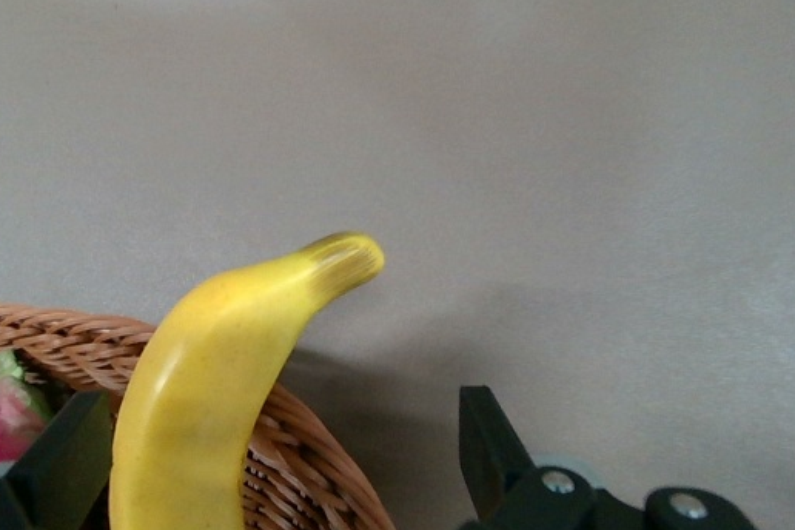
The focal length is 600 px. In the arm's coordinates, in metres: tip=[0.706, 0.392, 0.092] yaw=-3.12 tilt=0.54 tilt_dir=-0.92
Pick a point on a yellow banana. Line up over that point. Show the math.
Yellow banana: pixel (210, 364)
Spot straight below the gripper: (316, 406)
Error right in the picture ≈ -0.016 m
Error up in the picture ≈ 0.012 m
Picture right, in the arm's axes = (cos(yaw), sin(yaw)) = (cos(-3.12), sin(-3.12)) = (-1.000, -0.022)
Picture up, in the arm's axes = (-sin(yaw), cos(yaw)) = (0.022, -1.000)
Move = error right × picture right + error up × picture up = -0.016 × (-1.000, -0.022) + 0.012 × (0.022, -1.000) = (0.016, -0.012) m
Target = tip + move = (0.706, 0.392) + (0.016, -0.012) = (0.722, 0.380) m
Distance to move = √(0.016² + (-0.012)²) = 0.02000 m
Lined up before moving (within 0.02 m)? 0.02000 ≥ 0.02, so no
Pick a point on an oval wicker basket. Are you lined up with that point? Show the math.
Oval wicker basket: pixel (327, 495)
Spot straight below the gripper: (316, 406)
Error right in the picture ≈ 0.004 m
Error up in the picture ≈ -0.024 m
Picture right, in the arm's axes = (cos(yaw), sin(yaw)) = (cos(-3.12), sin(-3.12)) = (-1.000, -0.022)
Picture up, in the arm's axes = (-sin(yaw), cos(yaw)) = (0.022, -1.000)
Move = error right × picture right + error up × picture up = 0.004 × (-1.000, -0.022) + (-0.024) × (0.022, -1.000) = (-0.005, 0.024) m
Target = tip + move = (0.706, 0.392) + (-0.005, 0.024) = (0.701, 0.416) m
Distance to move = √((-0.005)² + 0.024²) = 0.025 m
Lined up (within 0.02 m)? 0.025 ≥ 0.02, so no
